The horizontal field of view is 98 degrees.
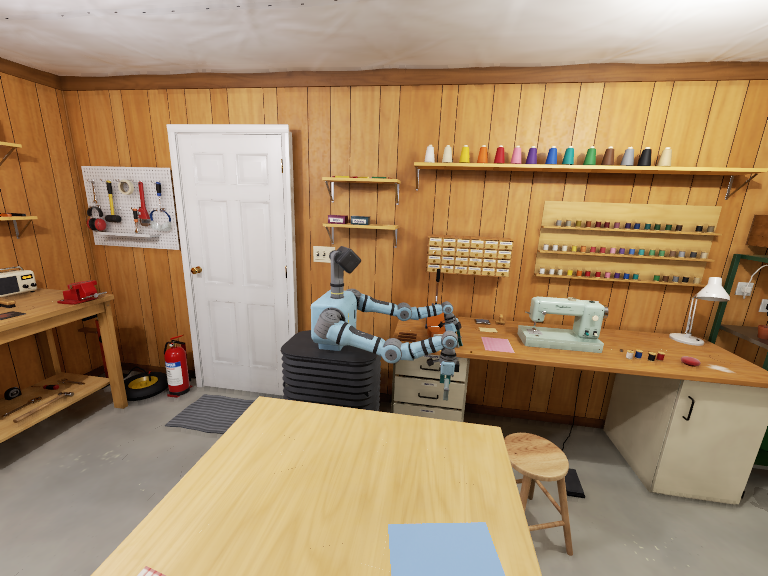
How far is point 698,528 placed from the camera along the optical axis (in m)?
1.716

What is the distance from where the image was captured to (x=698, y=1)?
1339mm

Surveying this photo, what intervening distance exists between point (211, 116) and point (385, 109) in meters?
1.263

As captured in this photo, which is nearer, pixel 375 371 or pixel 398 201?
pixel 375 371

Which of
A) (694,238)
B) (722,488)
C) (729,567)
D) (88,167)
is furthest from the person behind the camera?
(88,167)

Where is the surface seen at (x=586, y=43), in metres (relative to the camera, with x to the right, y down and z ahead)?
(1.032, -1.246, 1.698)

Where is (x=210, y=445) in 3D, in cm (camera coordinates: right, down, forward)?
(-113.0, 102.6, 216.9)

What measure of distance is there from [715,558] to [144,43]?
3.948 metres

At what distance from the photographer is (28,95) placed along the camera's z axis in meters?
2.316

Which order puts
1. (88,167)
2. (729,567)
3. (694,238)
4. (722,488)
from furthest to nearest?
(88,167) → (694,238) → (722,488) → (729,567)

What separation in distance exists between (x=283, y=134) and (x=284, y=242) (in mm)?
722

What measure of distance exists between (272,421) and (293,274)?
152.1cm

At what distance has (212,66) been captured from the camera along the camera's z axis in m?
2.183

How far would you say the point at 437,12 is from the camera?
1472mm

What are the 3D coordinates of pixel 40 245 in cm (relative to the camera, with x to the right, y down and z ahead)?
(-252.7, -31.3, 245.0)

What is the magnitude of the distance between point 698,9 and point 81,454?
391.4cm

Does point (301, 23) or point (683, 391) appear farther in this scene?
point (683, 391)

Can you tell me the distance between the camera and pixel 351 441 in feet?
3.235

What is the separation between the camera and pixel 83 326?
279.7 cm

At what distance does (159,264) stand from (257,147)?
1332mm

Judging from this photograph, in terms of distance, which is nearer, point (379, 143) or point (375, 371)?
point (375, 371)

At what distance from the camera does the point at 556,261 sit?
2.247 metres

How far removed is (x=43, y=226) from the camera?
2.460 metres
